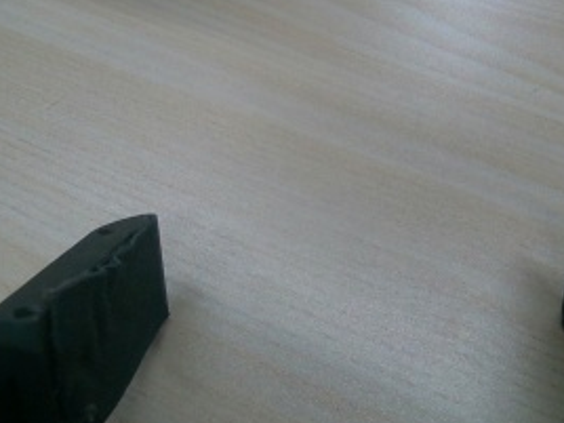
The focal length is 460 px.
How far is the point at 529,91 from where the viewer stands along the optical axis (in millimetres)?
127

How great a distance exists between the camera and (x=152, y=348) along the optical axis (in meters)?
0.106

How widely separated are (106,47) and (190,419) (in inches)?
4.47

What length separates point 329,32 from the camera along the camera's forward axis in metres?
0.143

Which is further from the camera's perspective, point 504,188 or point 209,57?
point 209,57

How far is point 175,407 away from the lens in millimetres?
100

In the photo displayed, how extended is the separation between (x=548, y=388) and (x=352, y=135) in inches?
3.03

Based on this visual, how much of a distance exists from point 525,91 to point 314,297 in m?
0.086

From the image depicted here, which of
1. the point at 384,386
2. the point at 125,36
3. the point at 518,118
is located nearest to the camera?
the point at 384,386

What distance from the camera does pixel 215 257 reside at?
0.375 ft

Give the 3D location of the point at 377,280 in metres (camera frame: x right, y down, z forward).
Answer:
(0.023, 0.017, 0.108)

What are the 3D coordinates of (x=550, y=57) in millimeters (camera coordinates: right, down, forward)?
(82, -47, 132)

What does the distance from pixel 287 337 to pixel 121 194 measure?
2.29 inches

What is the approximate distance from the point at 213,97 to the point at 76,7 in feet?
0.210

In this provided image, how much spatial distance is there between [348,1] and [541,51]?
2.50 inches

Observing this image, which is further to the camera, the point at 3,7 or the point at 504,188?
the point at 3,7

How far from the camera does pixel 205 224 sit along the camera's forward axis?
0.388ft

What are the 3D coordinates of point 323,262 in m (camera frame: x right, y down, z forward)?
(0.010, 0.012, 0.111)

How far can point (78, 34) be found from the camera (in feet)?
0.497

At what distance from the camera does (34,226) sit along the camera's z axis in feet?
0.402

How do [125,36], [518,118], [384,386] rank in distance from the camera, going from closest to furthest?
[384,386]
[518,118]
[125,36]

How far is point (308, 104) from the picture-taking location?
5.19 inches

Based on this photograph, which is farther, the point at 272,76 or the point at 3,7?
the point at 3,7
